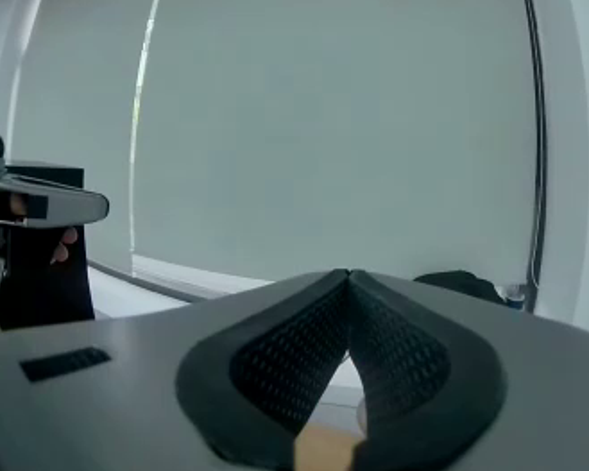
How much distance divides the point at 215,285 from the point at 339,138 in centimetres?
93.1

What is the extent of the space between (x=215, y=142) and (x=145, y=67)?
1.877 feet

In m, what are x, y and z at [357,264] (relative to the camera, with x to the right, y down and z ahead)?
(0.223, 0.110, 1.000)

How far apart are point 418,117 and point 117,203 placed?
4.716 feet

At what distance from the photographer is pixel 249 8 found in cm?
86.0

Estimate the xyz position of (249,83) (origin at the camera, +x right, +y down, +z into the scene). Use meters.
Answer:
(-0.195, -0.569, 0.942)

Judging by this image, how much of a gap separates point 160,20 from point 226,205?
958 mm

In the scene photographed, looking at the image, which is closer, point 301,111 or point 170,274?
point 301,111

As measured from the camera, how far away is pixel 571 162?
547mm

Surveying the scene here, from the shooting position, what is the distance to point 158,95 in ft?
3.585

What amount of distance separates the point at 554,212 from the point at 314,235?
864mm

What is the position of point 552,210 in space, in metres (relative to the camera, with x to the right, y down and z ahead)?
(0.865, -0.018, 0.688)

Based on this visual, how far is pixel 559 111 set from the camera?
558 mm

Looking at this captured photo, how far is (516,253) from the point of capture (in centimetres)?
82.1

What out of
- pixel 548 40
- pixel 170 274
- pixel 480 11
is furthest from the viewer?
pixel 170 274

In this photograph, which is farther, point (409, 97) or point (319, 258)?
point (319, 258)

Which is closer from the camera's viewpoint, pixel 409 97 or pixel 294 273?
pixel 409 97

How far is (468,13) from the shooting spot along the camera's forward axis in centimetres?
61.5

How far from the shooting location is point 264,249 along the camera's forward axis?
1.098 m

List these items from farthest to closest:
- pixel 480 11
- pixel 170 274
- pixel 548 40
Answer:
pixel 170 274, pixel 480 11, pixel 548 40

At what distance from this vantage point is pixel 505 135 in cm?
71.4

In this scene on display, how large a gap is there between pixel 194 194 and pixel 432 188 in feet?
3.076

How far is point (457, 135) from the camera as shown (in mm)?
767
